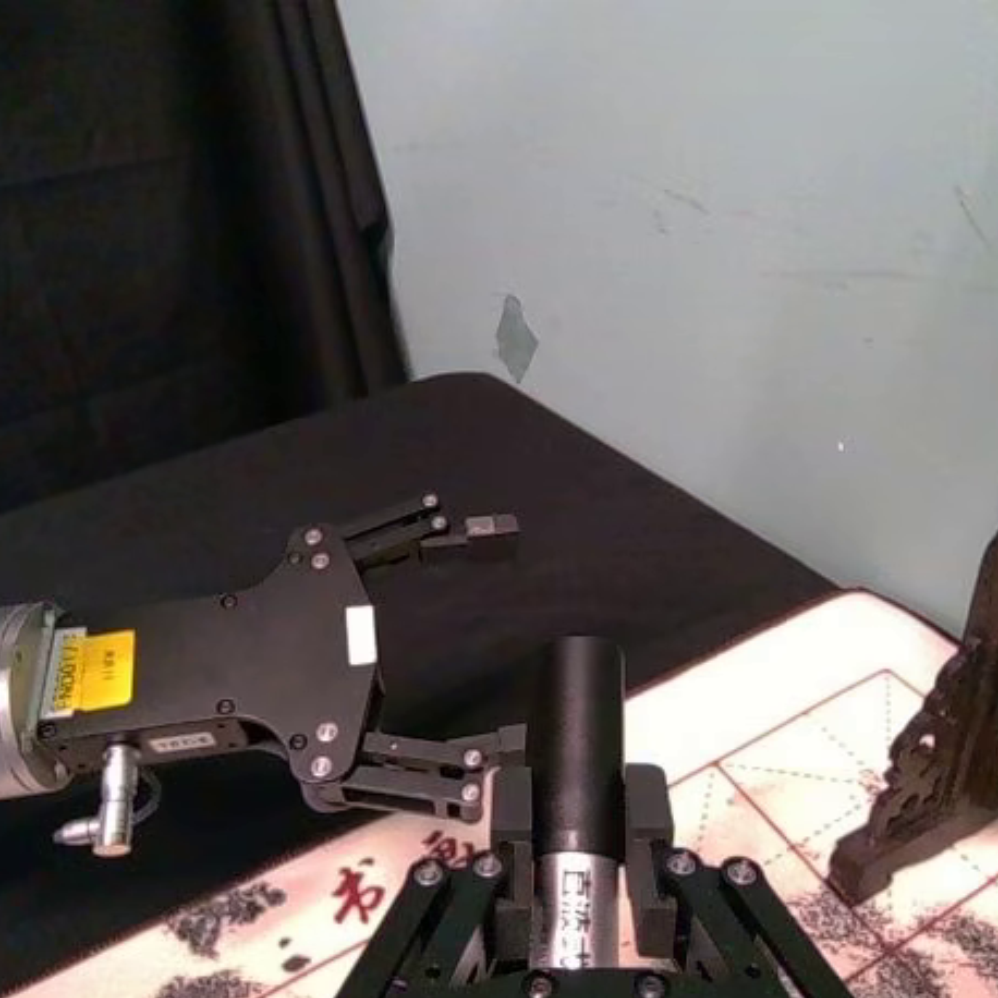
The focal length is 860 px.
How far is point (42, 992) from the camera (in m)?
0.315
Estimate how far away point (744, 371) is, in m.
0.477
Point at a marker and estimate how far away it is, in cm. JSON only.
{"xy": [585, 722], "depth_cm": 16.3}
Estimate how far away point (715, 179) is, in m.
0.442
